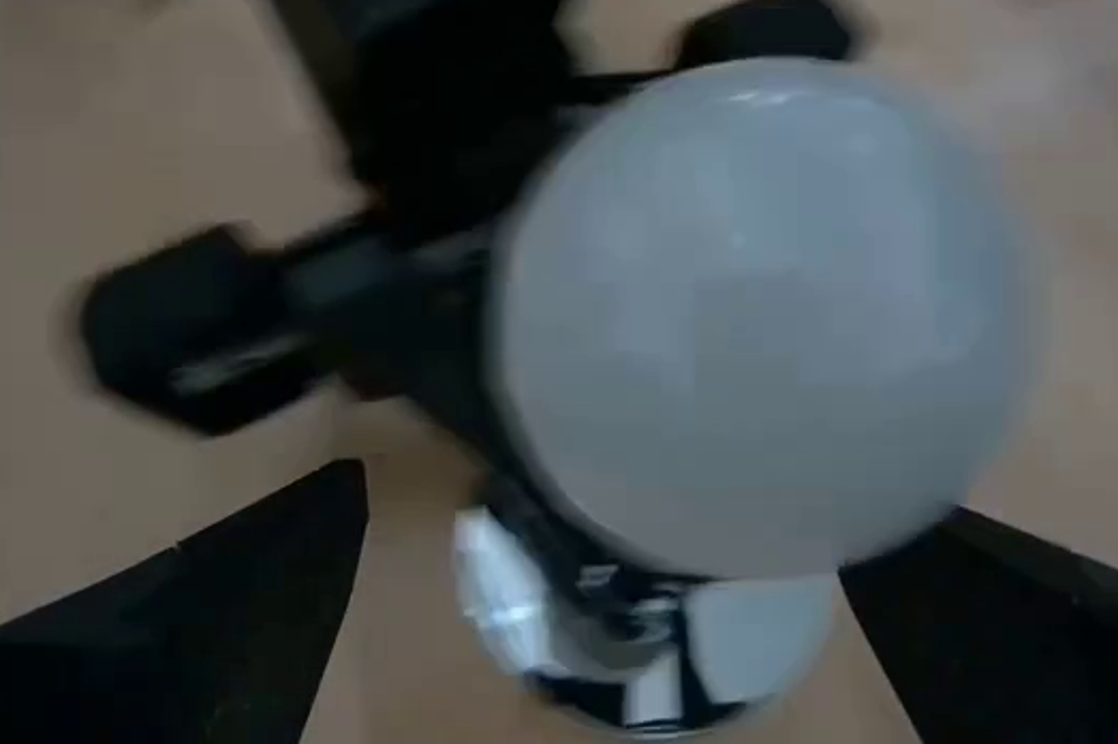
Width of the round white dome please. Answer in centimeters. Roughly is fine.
5 cm
